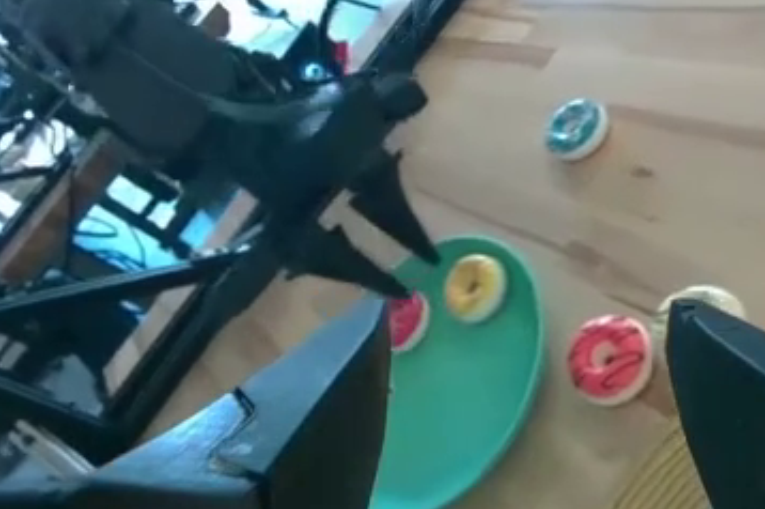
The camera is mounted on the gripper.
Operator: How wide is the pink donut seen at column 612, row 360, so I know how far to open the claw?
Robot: Maybe 4.6 cm.
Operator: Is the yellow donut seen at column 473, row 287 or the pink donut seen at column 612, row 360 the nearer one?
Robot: That's the pink donut.
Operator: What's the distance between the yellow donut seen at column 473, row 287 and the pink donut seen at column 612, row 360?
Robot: I get 12.4 cm.
